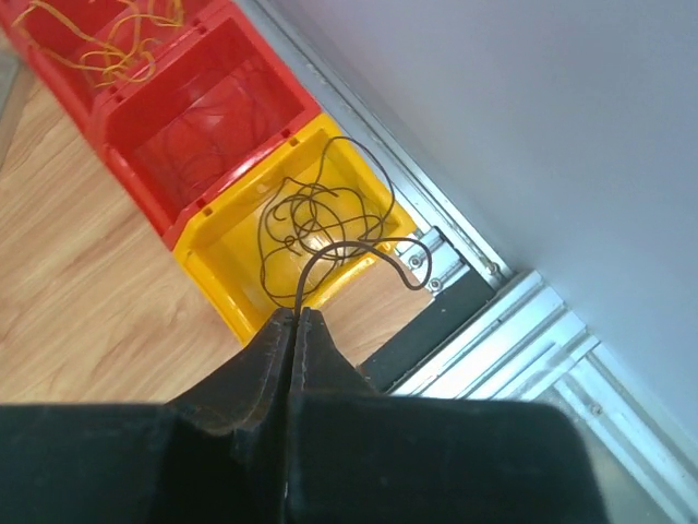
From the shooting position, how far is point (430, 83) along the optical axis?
13.76 inches

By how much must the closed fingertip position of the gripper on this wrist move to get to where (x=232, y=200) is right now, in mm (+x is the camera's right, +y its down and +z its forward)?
(-75, -67, 221)

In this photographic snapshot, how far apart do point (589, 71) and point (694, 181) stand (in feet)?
0.226

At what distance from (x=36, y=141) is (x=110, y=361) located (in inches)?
9.23

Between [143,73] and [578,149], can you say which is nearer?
[578,149]

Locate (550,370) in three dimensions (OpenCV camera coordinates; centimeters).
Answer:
(18.4, 10.0, 44.7)

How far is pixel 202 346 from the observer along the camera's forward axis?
442 millimetres

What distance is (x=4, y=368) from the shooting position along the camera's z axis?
436 millimetres

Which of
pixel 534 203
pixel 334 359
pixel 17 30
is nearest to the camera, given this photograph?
pixel 334 359

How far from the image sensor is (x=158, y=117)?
16.58 inches

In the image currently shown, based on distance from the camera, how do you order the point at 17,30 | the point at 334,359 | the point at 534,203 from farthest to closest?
the point at 17,30 > the point at 534,203 > the point at 334,359

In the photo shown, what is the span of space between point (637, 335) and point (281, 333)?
0.362 meters

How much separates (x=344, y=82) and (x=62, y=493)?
19.62 inches

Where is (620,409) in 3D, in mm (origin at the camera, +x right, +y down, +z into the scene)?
(246, 135, 447)

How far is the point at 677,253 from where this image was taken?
271 mm

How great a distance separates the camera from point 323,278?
1.362 ft

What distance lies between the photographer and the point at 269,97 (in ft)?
1.453

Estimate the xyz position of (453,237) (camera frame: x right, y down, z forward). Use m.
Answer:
(0.102, -0.025, 0.476)

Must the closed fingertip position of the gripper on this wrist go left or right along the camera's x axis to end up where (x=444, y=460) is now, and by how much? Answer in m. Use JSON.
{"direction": "right", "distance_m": 0.025}

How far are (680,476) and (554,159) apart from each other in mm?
341

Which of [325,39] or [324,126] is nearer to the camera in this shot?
[324,126]

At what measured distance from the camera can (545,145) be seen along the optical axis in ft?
0.969

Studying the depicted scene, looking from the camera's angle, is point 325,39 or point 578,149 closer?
point 578,149

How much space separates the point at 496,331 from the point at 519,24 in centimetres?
28.5

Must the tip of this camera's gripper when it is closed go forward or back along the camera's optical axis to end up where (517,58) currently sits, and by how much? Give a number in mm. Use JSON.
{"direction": "forward", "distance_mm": 107}

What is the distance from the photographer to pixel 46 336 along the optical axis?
0.438 meters

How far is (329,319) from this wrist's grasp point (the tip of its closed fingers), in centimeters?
30.0
